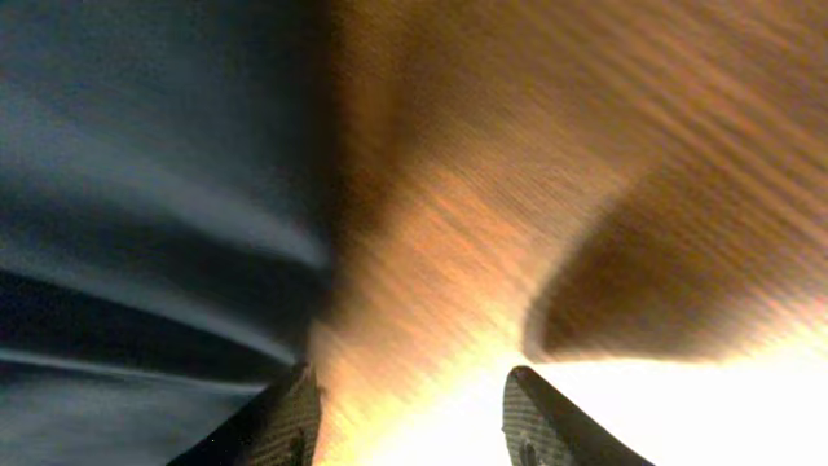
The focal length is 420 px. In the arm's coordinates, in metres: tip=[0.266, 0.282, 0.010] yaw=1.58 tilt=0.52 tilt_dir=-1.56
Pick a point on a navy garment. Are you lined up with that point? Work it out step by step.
Navy garment: at (164, 109)
Where the gripper would land: (450, 333)
Error right in the picture ≈ -0.076 m
Error up in the picture ≈ 0.055 m
Picture right, in the arm's axes = (cos(yaw), sin(yaw)) = (cos(1.58), sin(1.58)) = (-0.009, 1.000)
Picture up, in the arm's axes = (-sin(yaw), cos(yaw)) = (-1.000, -0.009)
Move = error right × picture right + error up × picture up = -0.076 × (-0.009, 1.000) + 0.055 × (-1.000, -0.009) = (-0.054, -0.076) m
Target = tip + move = (0.266, 0.282) + (-0.054, -0.076) = (0.212, 0.206) m
Length of the move = √((-0.054)² + (-0.076)²) = 0.093 m
Lined up (within 0.02 m)? 0.093 ≥ 0.02, so no
